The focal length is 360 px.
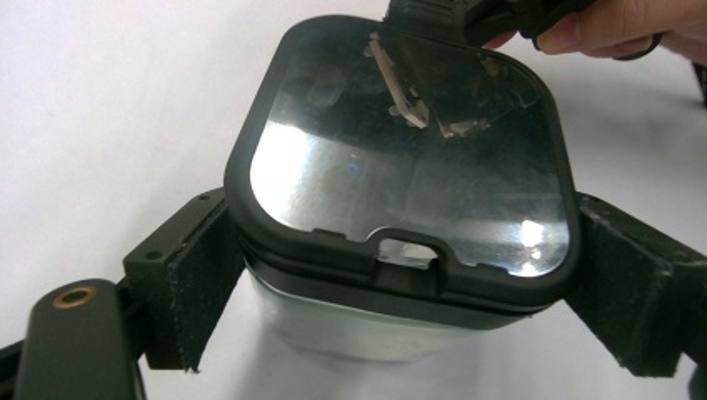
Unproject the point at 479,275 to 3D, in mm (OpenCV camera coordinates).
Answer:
(23, 14, 66)

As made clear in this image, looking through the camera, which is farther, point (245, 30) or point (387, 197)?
point (245, 30)

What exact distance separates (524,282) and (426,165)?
1.16 inches

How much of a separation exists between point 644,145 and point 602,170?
43mm

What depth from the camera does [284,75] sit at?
83 mm

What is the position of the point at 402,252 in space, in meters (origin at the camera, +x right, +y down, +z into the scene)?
(0.009, 0.010, 0.070)

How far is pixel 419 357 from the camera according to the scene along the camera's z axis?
133mm

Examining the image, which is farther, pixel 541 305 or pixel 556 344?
pixel 556 344

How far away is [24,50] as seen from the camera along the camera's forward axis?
7.48 inches

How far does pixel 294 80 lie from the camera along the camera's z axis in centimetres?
8.3

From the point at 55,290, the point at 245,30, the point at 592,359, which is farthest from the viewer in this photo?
the point at 245,30

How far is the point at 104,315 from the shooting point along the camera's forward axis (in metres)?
0.058

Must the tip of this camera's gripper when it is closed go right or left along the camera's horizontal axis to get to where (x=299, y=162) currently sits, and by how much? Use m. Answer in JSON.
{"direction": "left", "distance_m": 0.021}

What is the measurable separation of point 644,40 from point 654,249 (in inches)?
5.24

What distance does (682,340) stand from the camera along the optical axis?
6.6cm

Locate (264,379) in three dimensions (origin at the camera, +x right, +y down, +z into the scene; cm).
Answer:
(-3.3, 6.5, 13.1)

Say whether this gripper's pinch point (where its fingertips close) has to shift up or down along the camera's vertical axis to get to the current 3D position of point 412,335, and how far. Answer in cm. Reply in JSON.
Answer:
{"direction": "down", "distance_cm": 3.2}

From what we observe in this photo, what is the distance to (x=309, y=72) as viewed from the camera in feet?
0.276

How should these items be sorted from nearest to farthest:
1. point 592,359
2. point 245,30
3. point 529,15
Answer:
1. point 529,15
2. point 592,359
3. point 245,30

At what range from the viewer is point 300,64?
0.085m

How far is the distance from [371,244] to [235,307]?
0.097m

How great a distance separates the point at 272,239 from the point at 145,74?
0.179m

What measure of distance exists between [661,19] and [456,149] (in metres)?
0.119

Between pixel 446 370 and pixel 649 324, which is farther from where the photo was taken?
pixel 446 370

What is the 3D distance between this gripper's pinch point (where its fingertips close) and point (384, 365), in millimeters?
68

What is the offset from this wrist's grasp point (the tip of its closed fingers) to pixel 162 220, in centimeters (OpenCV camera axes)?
(-9.2, 0.7, 4.4)

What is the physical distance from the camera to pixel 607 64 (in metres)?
0.256
